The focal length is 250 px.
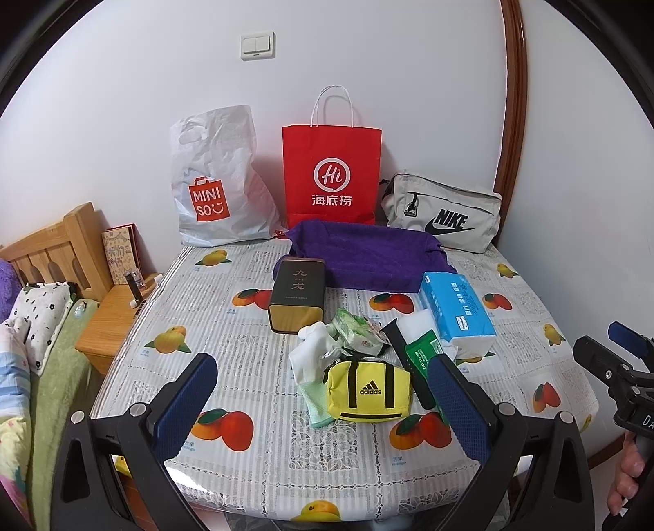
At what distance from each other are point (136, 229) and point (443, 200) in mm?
978

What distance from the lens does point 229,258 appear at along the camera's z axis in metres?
0.543

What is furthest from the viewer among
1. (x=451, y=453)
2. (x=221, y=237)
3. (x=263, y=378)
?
(x=221, y=237)

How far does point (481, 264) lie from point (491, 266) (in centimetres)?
3.7

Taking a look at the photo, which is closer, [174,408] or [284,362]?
[174,408]

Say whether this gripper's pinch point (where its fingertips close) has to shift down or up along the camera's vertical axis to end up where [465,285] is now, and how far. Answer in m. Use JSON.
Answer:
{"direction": "up", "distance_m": 0.032}

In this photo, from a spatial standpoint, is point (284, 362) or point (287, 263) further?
point (287, 263)

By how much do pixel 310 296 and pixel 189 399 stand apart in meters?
0.285

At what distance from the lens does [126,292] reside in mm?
693

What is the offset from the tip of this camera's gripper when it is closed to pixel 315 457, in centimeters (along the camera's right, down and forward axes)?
(-0.8, 16.1, 10.3)

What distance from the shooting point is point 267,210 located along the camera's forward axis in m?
0.575

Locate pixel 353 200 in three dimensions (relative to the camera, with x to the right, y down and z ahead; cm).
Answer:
(7.6, -20.3, 58.7)

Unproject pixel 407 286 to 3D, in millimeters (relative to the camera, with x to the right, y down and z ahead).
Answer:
(160, 5, 457)

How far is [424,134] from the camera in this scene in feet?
1.971

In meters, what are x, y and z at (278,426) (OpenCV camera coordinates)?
(-0.053, 0.171, 0.263)

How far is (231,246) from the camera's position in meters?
0.581

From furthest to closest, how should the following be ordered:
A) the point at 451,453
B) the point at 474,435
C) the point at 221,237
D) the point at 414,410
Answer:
the point at 221,237 → the point at 414,410 → the point at 451,453 → the point at 474,435

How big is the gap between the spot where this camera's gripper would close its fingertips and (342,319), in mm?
218

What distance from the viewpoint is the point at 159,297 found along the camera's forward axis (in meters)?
0.429

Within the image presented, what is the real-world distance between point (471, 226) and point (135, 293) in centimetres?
100.8

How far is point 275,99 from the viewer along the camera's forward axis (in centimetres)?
52.3

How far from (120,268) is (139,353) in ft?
1.977

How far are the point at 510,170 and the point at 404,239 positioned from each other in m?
0.519

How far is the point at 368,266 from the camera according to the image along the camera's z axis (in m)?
0.517

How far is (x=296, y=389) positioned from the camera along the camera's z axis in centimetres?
30.4

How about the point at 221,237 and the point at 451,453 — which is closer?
the point at 451,453

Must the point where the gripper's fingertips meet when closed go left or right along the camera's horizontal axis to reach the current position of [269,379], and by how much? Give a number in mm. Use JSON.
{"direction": "left", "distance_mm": 71}
